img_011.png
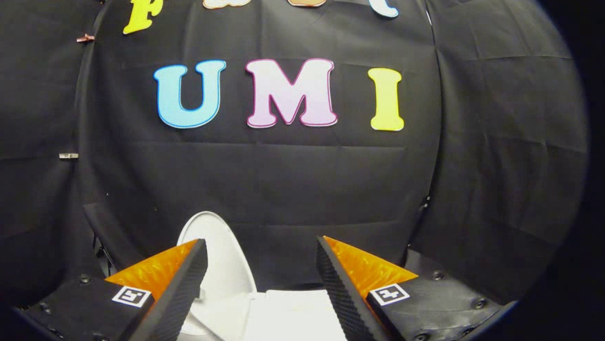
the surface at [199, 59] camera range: 74.0 cm
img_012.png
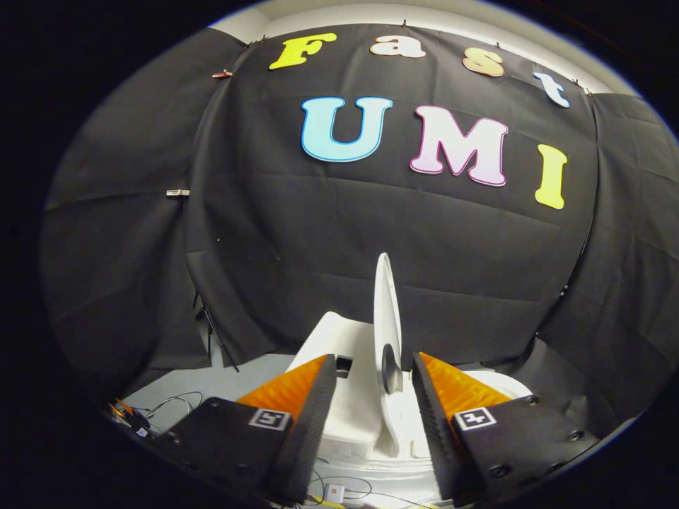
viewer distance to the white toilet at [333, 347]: 46.5 cm
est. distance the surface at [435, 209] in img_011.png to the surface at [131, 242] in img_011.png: 170.3 cm
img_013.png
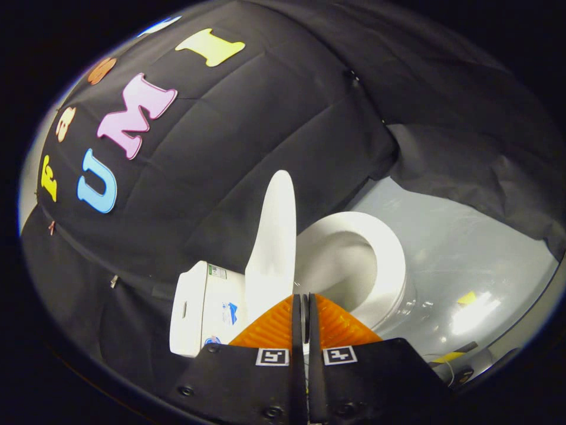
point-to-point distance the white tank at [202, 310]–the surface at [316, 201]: 79.5 cm
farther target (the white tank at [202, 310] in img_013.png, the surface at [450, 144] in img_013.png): The surface at [450, 144] in img_013.png
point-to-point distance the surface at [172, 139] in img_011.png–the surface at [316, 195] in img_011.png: 67.7 cm
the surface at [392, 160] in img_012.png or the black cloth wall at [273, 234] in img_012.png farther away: The black cloth wall at [273, 234] in img_012.png
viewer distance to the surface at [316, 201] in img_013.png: 99.2 cm
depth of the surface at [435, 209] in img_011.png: 103.2 cm
